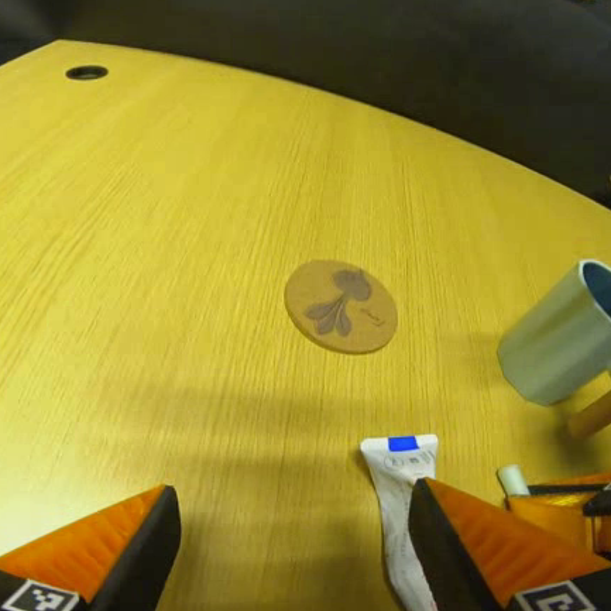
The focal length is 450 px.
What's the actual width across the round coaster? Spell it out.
Eight centimetres

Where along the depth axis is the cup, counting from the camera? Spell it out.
Twenty-six centimetres

